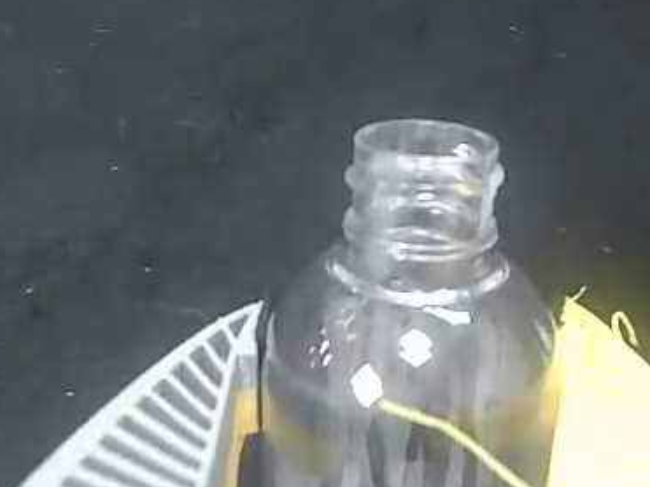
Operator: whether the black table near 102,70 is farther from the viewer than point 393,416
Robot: Yes.
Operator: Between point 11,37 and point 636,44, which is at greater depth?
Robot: I think point 11,37.
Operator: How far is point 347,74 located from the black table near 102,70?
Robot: Roughly 6.7 cm.
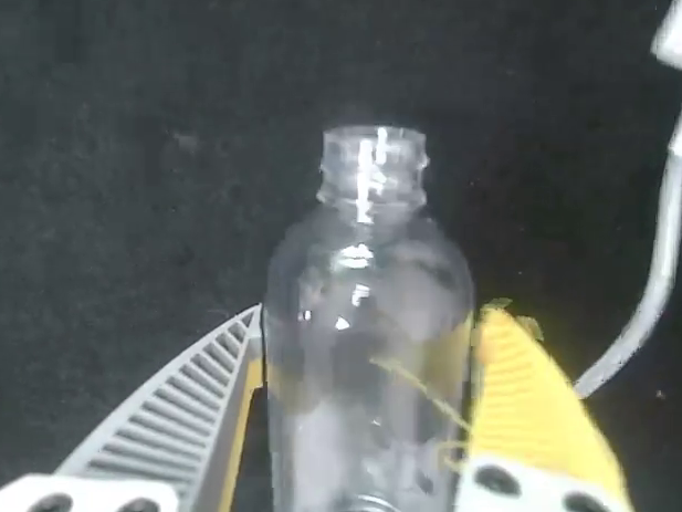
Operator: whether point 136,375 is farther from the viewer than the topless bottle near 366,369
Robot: Yes.
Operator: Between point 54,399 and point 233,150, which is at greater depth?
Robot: I think point 54,399.
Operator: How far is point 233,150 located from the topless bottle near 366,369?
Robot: Roughly 5.8 cm.
